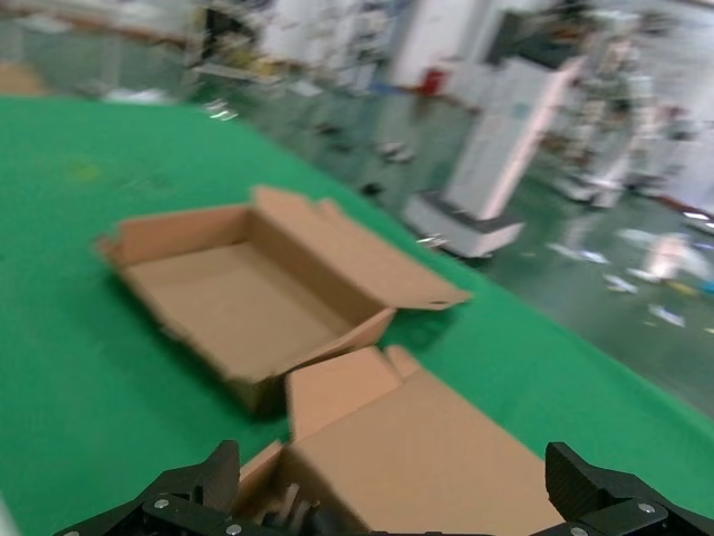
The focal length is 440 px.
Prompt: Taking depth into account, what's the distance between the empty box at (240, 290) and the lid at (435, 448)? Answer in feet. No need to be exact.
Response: 1 ft.

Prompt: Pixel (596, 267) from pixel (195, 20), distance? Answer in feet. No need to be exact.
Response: 14 ft.

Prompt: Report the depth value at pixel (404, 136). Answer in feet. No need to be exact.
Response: 16 ft.

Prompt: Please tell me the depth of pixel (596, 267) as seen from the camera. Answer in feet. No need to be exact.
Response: 11 ft.

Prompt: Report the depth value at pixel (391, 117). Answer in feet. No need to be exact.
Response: 18 ft.

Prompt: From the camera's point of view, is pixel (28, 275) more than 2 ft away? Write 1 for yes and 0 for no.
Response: 0

